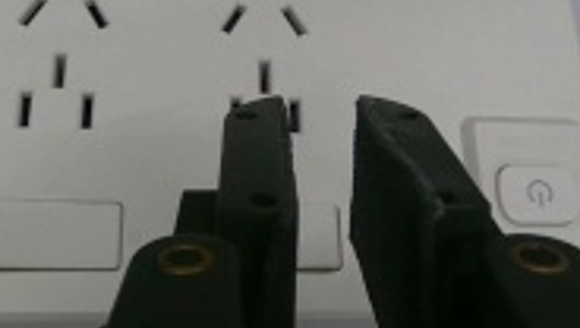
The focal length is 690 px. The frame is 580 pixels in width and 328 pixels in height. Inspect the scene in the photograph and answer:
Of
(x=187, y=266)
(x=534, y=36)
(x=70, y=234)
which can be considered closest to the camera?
(x=187, y=266)

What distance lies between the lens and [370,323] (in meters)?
0.14

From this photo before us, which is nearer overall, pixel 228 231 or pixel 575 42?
pixel 228 231

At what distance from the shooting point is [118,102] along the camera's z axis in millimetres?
143

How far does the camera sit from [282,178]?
0.286 ft

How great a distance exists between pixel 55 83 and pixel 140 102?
0.060 ft

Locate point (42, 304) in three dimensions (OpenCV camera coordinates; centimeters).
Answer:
(-4.7, 2.7, 12.9)

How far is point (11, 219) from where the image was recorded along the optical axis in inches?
5.19

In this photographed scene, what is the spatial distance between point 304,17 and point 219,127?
0.03m

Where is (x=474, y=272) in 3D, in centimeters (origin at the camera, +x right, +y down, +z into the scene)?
(2.1, 1.3, 8.0)

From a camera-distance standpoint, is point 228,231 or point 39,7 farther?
point 39,7

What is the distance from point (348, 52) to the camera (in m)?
0.15

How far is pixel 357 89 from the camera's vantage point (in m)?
0.15

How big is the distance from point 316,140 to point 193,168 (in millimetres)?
27

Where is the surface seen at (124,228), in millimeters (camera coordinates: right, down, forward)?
(-33, 13, 135)

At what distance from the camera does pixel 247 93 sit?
0.15m

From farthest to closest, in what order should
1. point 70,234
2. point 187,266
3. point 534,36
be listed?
point 534,36
point 70,234
point 187,266

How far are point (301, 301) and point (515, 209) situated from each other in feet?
0.16

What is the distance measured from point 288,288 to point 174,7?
0.09 m

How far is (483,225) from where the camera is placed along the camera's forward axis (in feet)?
0.26

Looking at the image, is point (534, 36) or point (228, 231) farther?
point (534, 36)

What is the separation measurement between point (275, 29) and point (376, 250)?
0.238ft

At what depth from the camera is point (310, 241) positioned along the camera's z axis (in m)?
0.14
